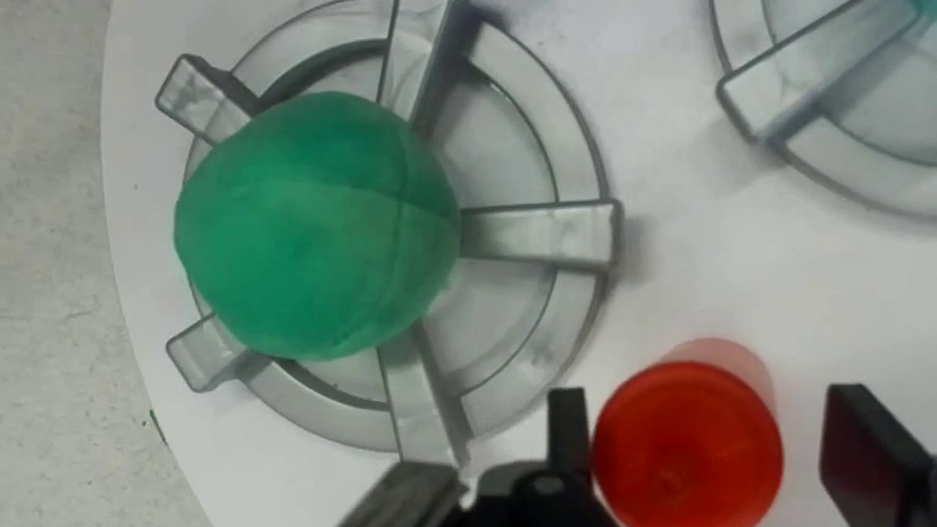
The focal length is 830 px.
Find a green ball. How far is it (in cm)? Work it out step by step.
Pixel: (318, 218)
Opposite edges: (212, 307), (431, 151)
Size in pixels = √((431 - 212)² + (307 - 151)²) = 269 px
True size ≈ 6.1 cm
Depth = focal length · true size / size in pixels = 830 · 6.1 / 269 = 18.8 cm
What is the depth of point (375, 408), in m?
0.248
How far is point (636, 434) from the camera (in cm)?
15.1
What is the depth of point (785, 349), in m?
0.230
